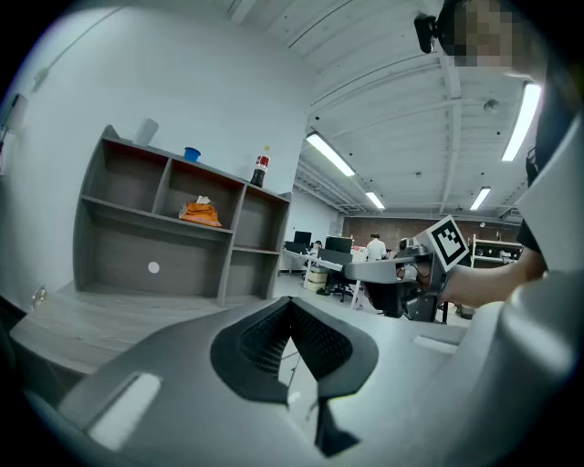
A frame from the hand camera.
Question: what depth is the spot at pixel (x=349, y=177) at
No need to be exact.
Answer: ~298 cm

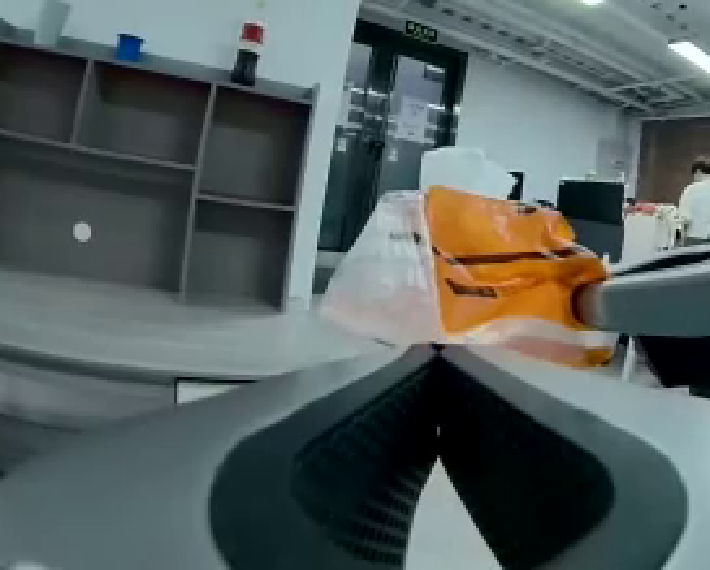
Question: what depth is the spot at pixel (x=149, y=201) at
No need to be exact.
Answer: ~102 cm

